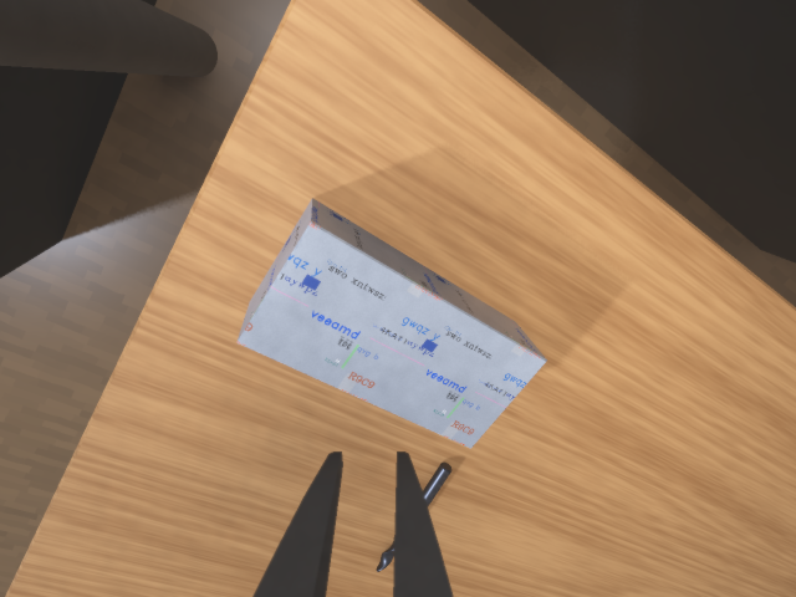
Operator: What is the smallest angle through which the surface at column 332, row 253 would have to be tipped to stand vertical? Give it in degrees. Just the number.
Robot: 90
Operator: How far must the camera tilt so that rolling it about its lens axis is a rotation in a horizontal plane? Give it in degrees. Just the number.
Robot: 26
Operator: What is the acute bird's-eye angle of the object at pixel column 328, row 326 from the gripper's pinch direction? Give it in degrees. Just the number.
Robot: 35
